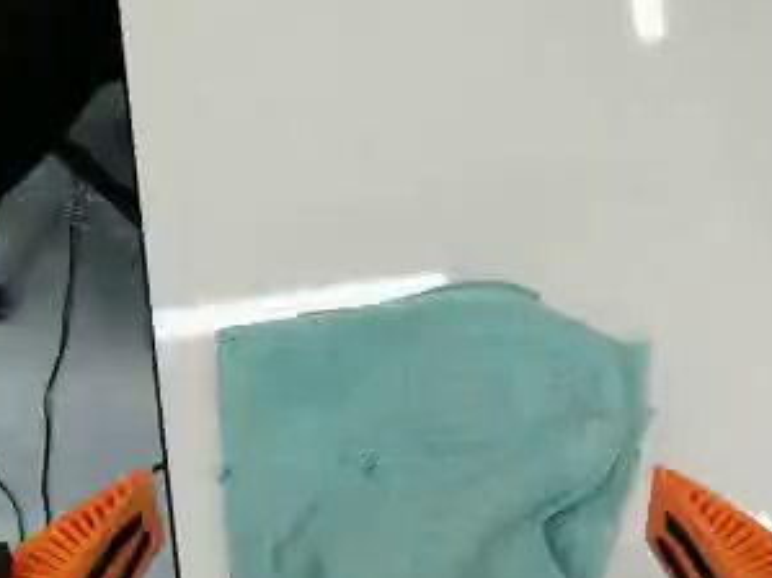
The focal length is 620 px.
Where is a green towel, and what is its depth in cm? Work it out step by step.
Pixel: (435, 447)
Opposite edges: (234, 573), (606, 557)
Size in pixels = sqrt((606 - 234)^2 + (573 - 557)^2) = 372 px
Actual size ≈ 15.3 cm
Distance = focal length * actual size / size in pixels = 620 * 15.3 / 372 = 25.5 cm
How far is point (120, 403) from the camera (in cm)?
107.4
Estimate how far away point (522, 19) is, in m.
0.302
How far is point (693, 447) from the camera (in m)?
0.272
